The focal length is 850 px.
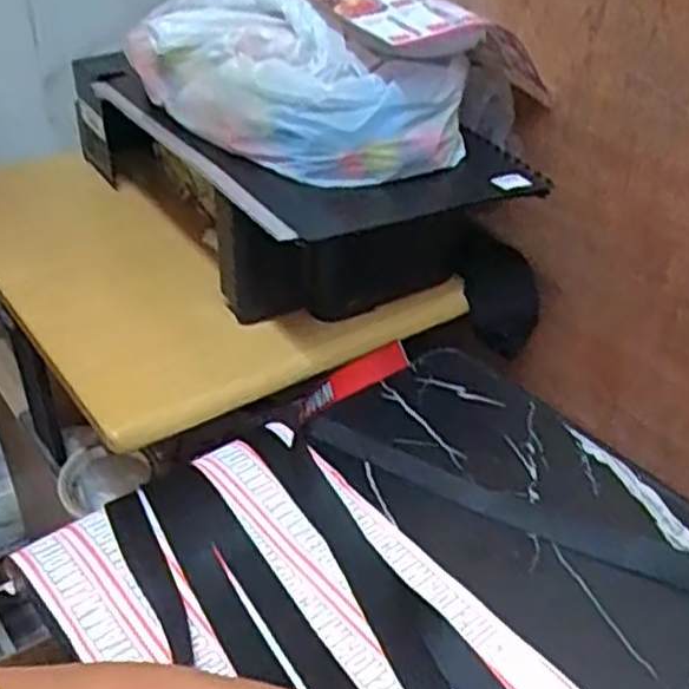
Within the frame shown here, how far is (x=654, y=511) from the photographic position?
1.941 feet

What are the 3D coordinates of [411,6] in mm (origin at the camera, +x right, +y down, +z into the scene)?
(52, -260, 663)

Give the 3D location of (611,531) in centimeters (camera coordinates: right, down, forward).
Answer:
(18.5, 12.9, 57.4)

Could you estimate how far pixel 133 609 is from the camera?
20.50 inches

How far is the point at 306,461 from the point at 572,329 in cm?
30.6

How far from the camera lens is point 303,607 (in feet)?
1.708

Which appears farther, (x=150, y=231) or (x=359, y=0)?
(x=150, y=231)

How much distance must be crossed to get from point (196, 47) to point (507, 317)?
361 mm

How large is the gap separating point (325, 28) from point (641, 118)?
263mm

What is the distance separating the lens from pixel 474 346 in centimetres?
78.9

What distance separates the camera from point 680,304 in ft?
2.283

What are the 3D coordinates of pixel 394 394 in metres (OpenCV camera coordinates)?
(0.041, 0.041, 0.683)

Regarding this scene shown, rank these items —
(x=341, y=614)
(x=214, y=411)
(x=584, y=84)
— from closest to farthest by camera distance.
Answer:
(x=341, y=614) < (x=214, y=411) < (x=584, y=84)

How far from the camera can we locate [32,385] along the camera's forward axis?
0.838 meters

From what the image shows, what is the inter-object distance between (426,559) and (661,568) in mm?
156

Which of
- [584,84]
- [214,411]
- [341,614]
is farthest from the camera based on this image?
[584,84]

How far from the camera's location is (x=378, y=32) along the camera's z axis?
63.1cm

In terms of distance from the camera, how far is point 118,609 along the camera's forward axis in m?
0.519

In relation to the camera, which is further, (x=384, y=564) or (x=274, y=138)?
(x=274, y=138)

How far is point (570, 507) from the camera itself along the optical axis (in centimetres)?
59.5

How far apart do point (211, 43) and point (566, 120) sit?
0.304m

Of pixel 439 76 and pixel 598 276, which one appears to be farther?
pixel 598 276

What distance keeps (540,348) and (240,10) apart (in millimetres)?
404
